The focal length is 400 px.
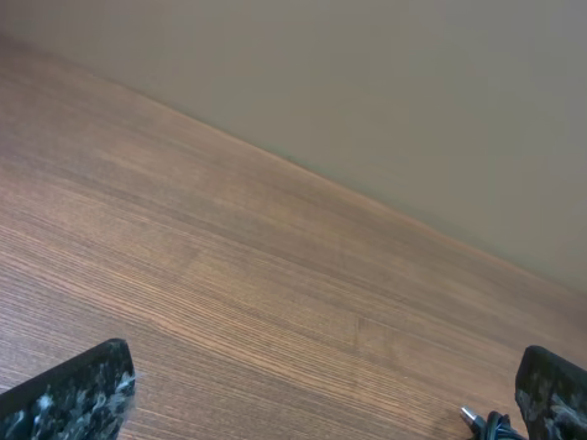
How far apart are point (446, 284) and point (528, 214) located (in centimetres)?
23.3

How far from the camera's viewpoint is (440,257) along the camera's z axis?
553 mm

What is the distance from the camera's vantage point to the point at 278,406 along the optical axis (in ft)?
0.904

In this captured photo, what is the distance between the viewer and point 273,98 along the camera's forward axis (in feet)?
1.933

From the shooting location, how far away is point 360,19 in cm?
52.1

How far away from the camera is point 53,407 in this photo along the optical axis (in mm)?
72

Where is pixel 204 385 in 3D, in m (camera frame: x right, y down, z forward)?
(-0.058, 0.109, 0.269)

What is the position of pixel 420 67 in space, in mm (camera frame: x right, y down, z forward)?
(176, -210, 537)

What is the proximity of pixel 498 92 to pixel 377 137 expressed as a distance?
180mm

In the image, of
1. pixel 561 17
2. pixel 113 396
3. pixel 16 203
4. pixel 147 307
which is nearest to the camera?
pixel 113 396

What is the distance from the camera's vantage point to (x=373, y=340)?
364mm

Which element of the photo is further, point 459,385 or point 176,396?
point 459,385

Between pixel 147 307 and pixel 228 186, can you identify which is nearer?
pixel 147 307

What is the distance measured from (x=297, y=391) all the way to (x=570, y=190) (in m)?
0.545

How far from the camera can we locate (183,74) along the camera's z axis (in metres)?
0.593

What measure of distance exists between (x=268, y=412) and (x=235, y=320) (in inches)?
3.10

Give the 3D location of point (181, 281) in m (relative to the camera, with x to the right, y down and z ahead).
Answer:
(-0.091, 0.050, 0.336)

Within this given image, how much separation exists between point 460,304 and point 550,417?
0.427m

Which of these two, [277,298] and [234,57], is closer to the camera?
[277,298]

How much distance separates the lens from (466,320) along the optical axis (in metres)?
0.450

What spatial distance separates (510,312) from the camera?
0.507 meters

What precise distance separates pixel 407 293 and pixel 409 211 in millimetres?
224

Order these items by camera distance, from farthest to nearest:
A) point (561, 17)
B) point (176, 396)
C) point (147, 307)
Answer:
point (561, 17) > point (147, 307) > point (176, 396)
